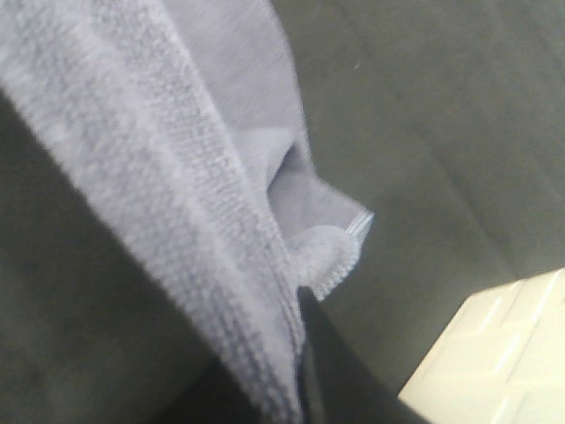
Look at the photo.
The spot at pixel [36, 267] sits 21 centimeters from the camera.
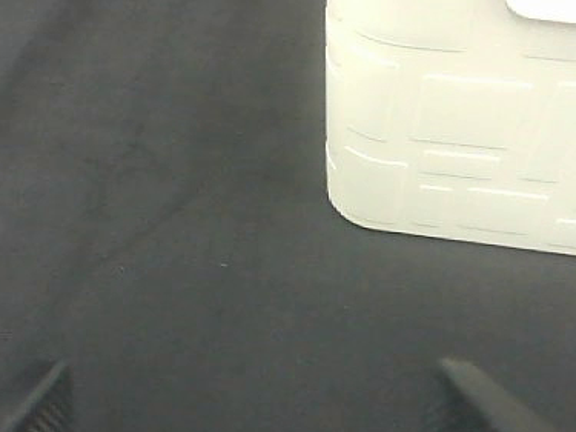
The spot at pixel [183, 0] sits 60 centimeters from the camera.
